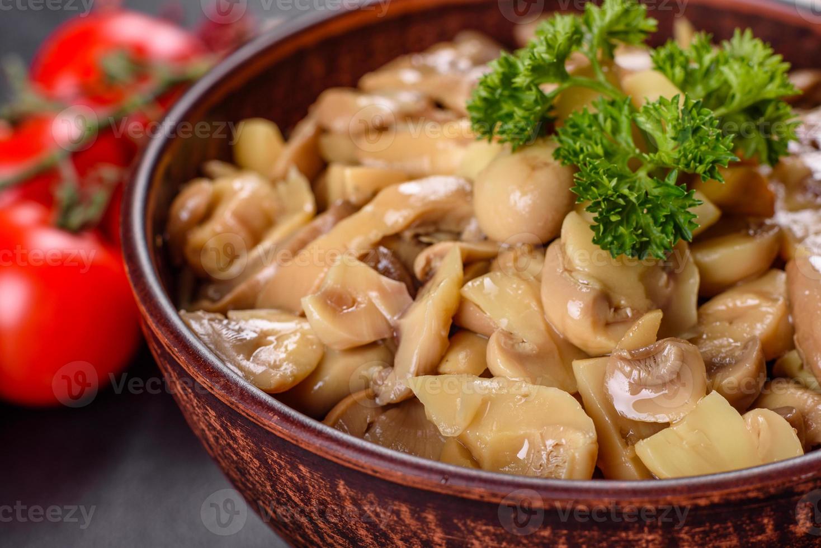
(1) Which one is more in the foreground, the red cherry tomato at [98, 44] or the curly parsley sprig at [638, 173]? Reply in plain English.
Solution: The curly parsley sprig is nearer.
(2) Looking at this picture, how long is the red cherry tomato at [98, 44]? Reply in plain English.
Solution: About 0.044 m, I think.
(3) How far is the sliced mushroom at [369, 233] to the red cherry tomato at [98, 44]? Reply in plain English.
Solution: Just about 0.154 m.
